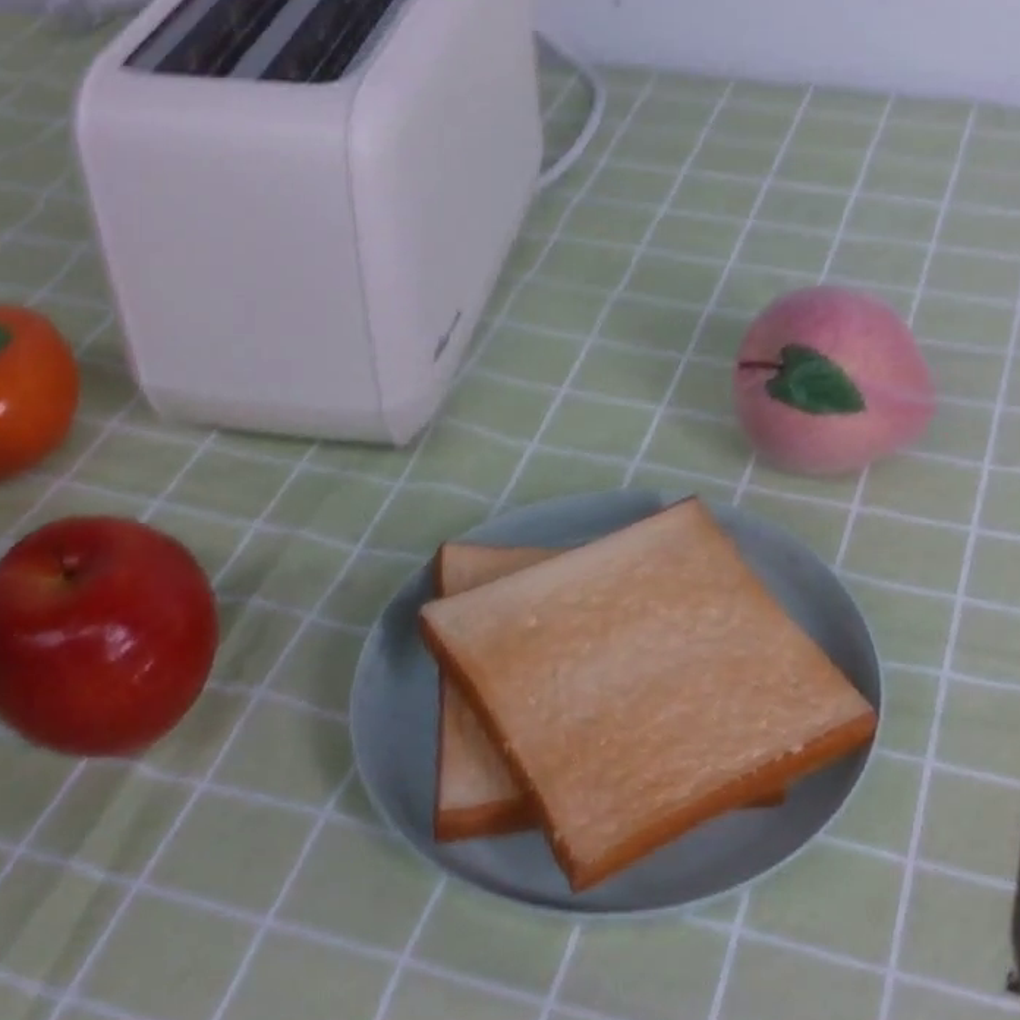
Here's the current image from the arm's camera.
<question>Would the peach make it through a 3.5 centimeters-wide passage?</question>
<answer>Nope</answer>
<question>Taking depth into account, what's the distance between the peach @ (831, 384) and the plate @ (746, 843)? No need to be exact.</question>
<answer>Looks like 18 centimeters.</answer>
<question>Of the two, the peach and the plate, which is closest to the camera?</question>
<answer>It looks like the plate is nearer.</answer>
